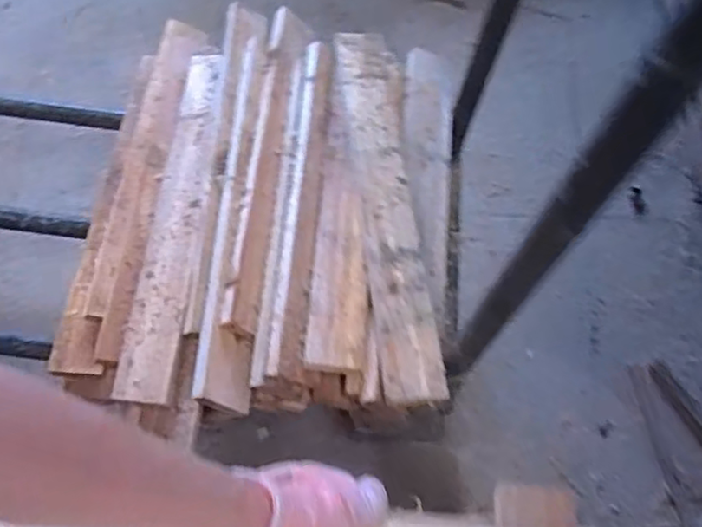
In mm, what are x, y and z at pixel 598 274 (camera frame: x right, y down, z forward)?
(431, 19, 1147)

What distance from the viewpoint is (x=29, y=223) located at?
892 mm

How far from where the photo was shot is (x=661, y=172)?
1250 millimetres

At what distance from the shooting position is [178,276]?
758mm

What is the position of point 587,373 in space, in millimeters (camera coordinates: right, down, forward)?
(379, 176, 1056)

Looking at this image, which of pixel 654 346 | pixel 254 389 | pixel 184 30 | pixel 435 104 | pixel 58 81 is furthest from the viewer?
pixel 58 81

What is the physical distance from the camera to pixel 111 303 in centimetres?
76.3

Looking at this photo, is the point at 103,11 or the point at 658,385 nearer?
the point at 658,385

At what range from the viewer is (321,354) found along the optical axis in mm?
699

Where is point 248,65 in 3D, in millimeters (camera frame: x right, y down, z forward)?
(-137, -263, 876)

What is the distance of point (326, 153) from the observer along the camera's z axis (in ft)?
2.711

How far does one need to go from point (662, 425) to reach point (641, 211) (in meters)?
0.397

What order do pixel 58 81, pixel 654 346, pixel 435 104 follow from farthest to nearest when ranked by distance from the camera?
pixel 58 81 > pixel 654 346 > pixel 435 104

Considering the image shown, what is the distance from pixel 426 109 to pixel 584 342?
486 mm

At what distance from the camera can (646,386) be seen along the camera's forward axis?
3.445 ft

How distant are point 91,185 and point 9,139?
0.165m

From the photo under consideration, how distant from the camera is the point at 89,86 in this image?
4.082 ft

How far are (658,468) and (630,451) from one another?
0.157 feet

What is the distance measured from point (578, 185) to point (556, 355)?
71.8cm

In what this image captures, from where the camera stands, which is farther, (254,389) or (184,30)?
(184,30)

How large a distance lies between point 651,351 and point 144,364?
2.645 feet

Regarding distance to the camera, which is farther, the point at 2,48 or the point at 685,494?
the point at 2,48

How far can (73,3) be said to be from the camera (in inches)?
51.80
